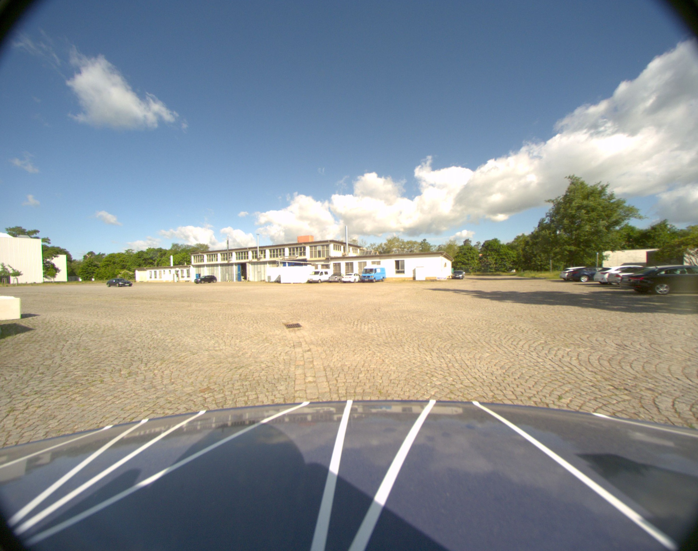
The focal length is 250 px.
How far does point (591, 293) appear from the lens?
14267 millimetres

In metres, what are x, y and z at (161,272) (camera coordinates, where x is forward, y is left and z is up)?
(67.29, 51.73, 1.49)

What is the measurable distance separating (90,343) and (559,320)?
1268 cm

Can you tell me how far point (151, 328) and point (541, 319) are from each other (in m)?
12.2

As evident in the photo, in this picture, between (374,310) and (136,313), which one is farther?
(136,313)

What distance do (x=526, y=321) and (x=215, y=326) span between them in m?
9.53

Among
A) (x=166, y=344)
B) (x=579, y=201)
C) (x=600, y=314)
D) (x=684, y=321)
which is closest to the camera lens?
(x=166, y=344)

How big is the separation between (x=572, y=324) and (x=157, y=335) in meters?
11.5

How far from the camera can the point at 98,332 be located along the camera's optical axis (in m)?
7.38

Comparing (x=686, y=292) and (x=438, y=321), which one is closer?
(x=438, y=321)

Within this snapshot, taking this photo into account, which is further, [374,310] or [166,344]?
[374,310]

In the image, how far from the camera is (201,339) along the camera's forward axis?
251 inches

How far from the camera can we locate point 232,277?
183 feet

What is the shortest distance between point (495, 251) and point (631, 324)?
3132 inches

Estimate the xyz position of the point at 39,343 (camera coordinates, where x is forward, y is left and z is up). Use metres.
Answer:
(6.24, 7.91, -1.66)

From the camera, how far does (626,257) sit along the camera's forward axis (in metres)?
46.8

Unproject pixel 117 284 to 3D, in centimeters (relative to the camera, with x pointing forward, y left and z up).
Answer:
(3951, 3748, -103)

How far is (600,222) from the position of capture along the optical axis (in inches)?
1047

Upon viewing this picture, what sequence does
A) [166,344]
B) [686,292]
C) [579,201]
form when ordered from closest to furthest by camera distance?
[166,344] → [686,292] → [579,201]

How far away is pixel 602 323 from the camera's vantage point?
6.67 metres

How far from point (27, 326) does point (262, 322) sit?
325 inches

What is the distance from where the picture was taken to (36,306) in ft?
49.3

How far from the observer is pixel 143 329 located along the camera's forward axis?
764 cm
